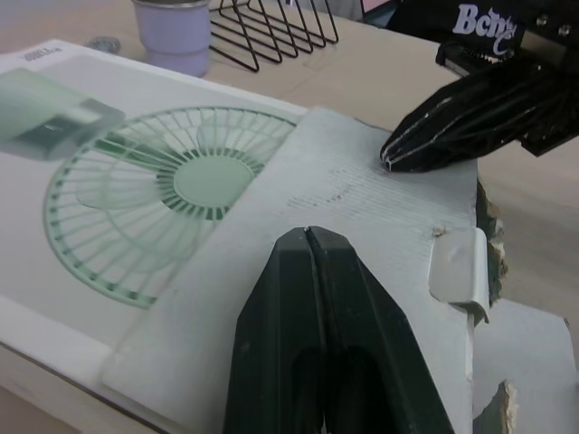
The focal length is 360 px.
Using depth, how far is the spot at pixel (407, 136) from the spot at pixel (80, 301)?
Approximately 123 millimeters

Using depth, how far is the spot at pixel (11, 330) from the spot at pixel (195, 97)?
Approximately 123 millimeters

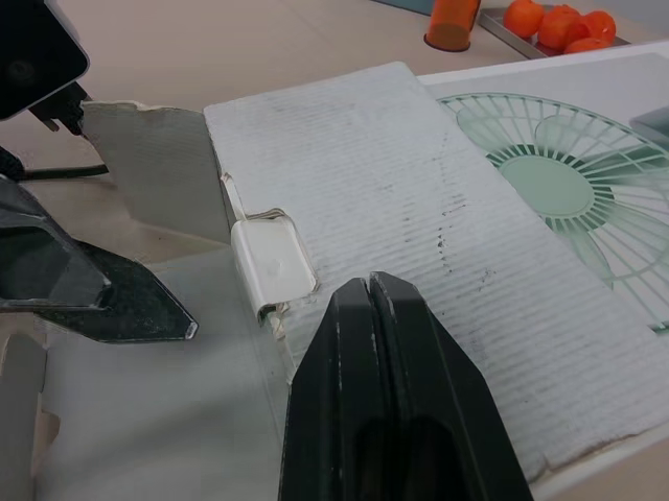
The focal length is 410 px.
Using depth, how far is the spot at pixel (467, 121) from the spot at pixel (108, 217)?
Approximately 183 millimeters

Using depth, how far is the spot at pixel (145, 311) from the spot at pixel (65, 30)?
Approximately 96 millimeters

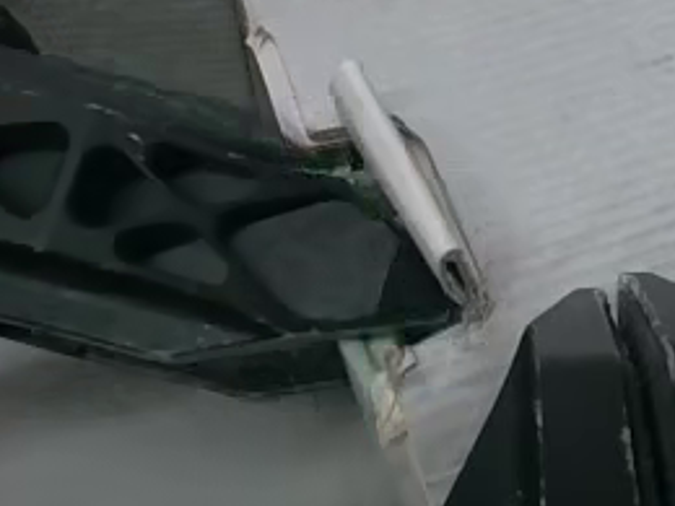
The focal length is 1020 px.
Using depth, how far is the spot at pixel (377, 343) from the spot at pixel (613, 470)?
Approximately 38 millimeters

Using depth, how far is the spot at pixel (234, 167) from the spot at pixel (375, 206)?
Approximately 14 millimeters

